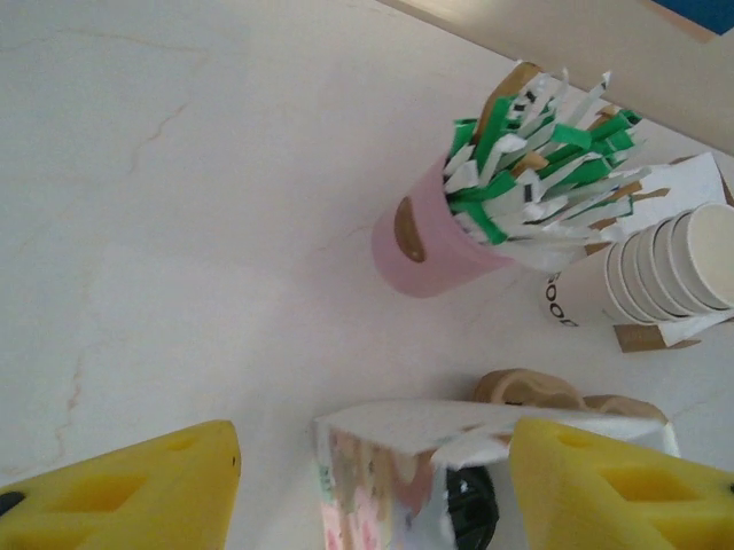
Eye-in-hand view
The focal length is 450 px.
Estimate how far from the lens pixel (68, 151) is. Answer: 39.6 centimetres
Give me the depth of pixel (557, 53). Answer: 59.5 centimetres
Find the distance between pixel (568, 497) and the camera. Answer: 6.8 centimetres
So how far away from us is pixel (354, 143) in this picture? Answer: 49.0 centimetres
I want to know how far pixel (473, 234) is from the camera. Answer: 31.8 centimetres
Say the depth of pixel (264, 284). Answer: 42.3 centimetres
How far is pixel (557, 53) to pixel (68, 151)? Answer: 58.6 centimetres
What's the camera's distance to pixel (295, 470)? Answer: 39.3 centimetres
